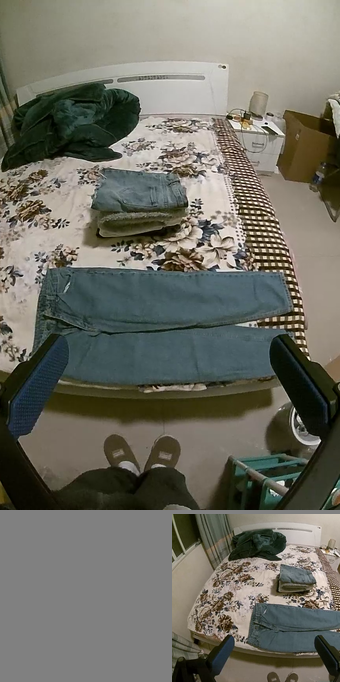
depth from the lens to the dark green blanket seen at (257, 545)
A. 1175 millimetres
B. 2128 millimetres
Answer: A
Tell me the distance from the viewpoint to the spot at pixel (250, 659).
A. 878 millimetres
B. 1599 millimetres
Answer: A
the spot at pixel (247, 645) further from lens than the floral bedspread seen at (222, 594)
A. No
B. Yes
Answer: A
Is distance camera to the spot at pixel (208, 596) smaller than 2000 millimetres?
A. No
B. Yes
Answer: B
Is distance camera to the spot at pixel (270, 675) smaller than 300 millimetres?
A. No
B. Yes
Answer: A
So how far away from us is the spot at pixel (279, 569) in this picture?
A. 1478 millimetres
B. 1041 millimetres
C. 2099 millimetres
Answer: B
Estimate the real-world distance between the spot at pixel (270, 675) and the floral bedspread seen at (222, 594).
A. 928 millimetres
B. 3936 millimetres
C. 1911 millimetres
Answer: A
